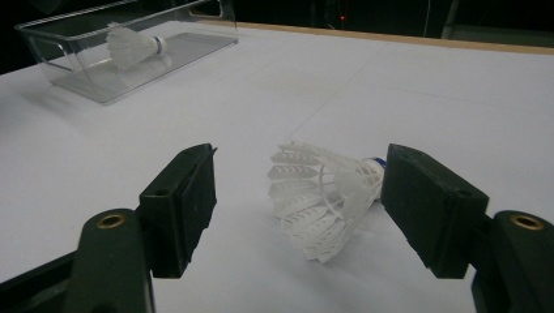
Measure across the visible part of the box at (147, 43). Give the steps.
True span ≈ 27.2 cm
Edge pixels: (42, 68), (235, 24)
Span in pixels = √((235 - 42)² + (68 - 24)²) = 198 px
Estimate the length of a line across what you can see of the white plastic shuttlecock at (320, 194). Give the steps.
True span ≈ 6.0 cm
Edge pixels: (307, 257), (330, 151)
Span in pixels = √((330 - 307)² + (257 - 151)²) = 108 px
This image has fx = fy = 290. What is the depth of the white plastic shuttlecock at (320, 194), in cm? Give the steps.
Depth = focal length · true span / span in pixels = 290 · 6.0 / 108 = 16.1 cm
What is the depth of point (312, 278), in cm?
14.7
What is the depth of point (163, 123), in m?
0.29
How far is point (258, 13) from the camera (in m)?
1.43
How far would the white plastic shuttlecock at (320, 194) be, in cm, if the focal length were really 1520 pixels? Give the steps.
Depth = focal length · true span / span in pixels = 1520 · 6.0 / 108 = 84.4 cm
